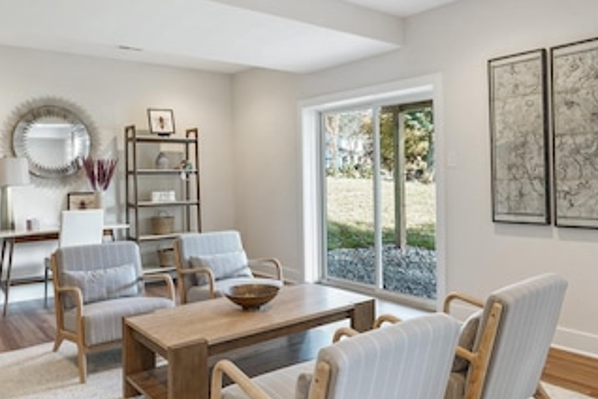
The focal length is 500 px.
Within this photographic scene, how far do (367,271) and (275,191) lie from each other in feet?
5.26

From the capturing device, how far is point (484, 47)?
384cm

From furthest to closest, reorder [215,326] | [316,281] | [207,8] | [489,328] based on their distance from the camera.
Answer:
[316,281]
[207,8]
[215,326]
[489,328]

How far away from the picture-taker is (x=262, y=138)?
645cm

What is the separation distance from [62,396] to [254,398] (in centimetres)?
191

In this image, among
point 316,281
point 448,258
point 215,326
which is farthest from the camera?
point 316,281

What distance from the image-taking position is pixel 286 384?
2095mm

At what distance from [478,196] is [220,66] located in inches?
153

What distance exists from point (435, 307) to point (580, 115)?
7.00 feet

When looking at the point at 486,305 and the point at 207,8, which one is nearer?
the point at 486,305

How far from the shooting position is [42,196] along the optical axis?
5.64 m

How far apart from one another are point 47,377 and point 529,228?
3478 millimetres

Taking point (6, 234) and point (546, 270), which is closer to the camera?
point (546, 270)

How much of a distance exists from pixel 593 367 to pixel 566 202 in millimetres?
1094

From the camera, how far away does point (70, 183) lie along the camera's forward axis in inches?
229

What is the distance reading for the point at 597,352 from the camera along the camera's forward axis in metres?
3.34

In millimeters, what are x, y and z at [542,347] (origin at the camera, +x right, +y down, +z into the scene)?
(1140, 682, 2297)

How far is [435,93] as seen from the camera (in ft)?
13.8

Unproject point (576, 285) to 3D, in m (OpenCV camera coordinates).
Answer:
(1.96, 0.59, 3.43)

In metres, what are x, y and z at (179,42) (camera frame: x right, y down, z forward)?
(-0.99, -1.32, 4.17)

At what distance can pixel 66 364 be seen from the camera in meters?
3.58

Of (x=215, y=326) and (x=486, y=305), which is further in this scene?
(x=215, y=326)

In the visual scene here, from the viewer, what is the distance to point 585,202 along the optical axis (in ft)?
10.8
